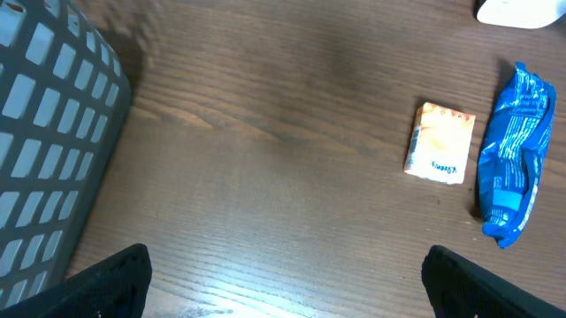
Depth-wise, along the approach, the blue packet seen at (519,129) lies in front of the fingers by 8 in.
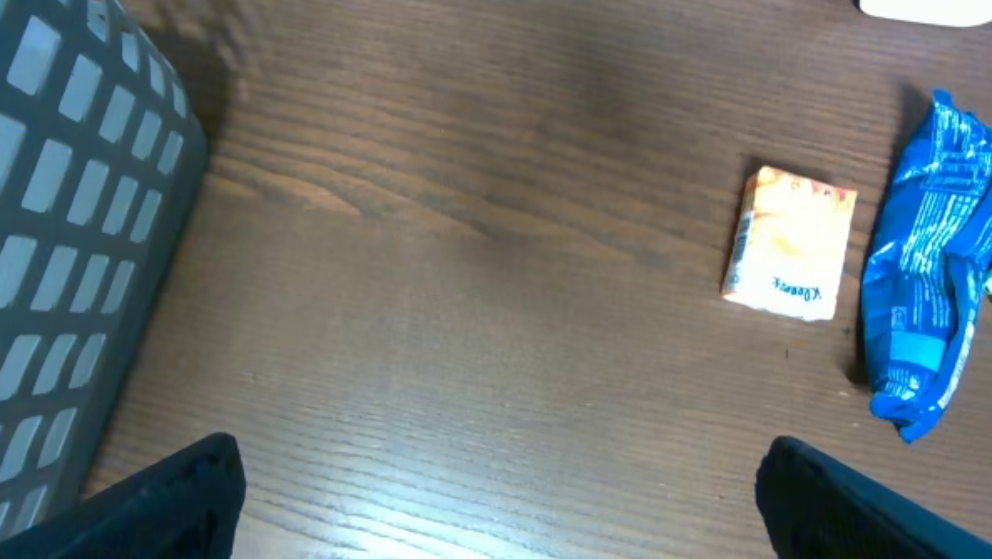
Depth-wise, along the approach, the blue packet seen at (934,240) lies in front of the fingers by 8 in.
